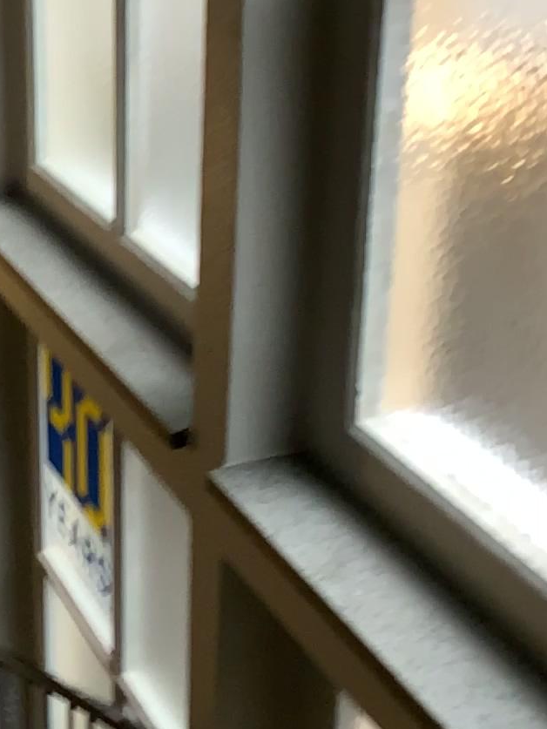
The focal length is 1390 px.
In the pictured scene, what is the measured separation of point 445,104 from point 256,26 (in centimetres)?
32

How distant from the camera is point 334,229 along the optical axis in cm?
228

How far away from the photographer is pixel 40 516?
4028 millimetres

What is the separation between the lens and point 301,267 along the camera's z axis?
2.36m

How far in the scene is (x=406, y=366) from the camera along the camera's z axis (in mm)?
2367

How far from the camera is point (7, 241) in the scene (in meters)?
3.47

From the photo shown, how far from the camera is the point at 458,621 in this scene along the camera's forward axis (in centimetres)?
210

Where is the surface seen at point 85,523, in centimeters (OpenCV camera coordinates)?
(-50, 42, 369)

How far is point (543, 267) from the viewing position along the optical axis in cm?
188

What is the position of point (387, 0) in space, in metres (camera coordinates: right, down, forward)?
(0.17, -0.55, 2.09)

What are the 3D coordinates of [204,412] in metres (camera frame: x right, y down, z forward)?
(-0.12, 0.08, 2.48)

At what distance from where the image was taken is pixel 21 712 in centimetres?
428

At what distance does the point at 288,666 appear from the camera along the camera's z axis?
2.66m
